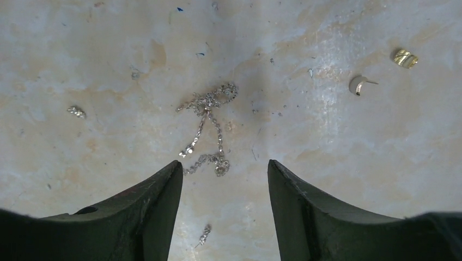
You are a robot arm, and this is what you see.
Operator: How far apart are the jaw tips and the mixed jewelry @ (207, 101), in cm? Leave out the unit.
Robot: 6.5
